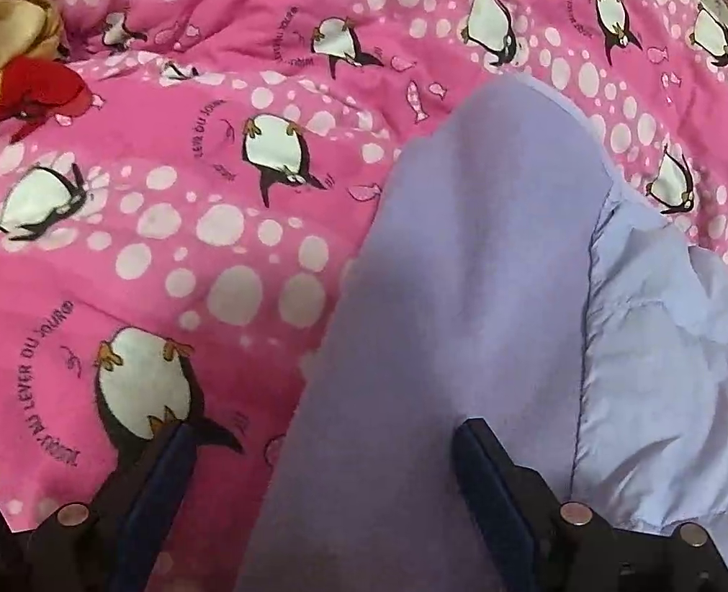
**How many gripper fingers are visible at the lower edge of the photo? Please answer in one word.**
Two

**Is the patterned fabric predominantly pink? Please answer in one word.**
Yes

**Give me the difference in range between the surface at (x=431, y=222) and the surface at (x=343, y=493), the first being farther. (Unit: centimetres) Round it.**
5

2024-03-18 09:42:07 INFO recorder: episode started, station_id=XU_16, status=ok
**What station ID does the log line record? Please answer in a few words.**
The station ID is XU_16.

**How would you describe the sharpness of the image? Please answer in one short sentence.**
The image is somewhat soft, with fine details slightly blurred.

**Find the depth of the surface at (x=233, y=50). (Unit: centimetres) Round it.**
23

